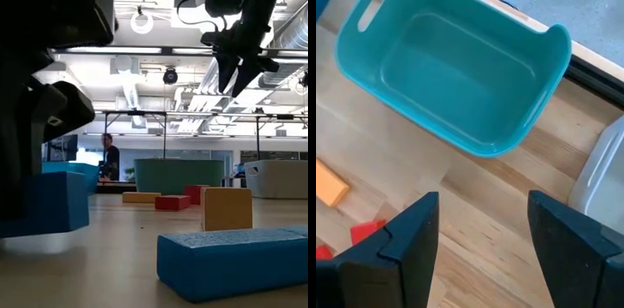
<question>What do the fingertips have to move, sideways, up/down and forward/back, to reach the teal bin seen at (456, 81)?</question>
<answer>left by 17 mm, then up by 21 mm, then forward by 251 mm</answer>
